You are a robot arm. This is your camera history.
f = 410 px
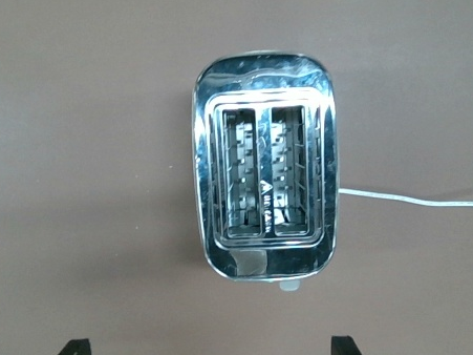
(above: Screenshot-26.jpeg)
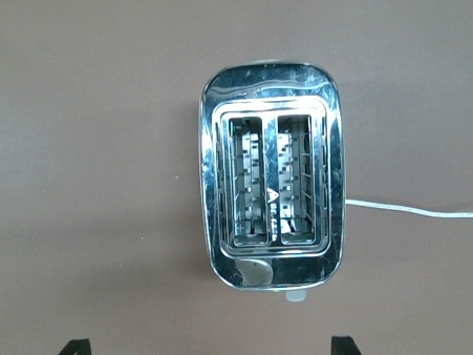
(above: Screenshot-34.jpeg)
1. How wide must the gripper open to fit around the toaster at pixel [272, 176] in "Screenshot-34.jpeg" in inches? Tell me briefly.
That'd be about 6.1 in.
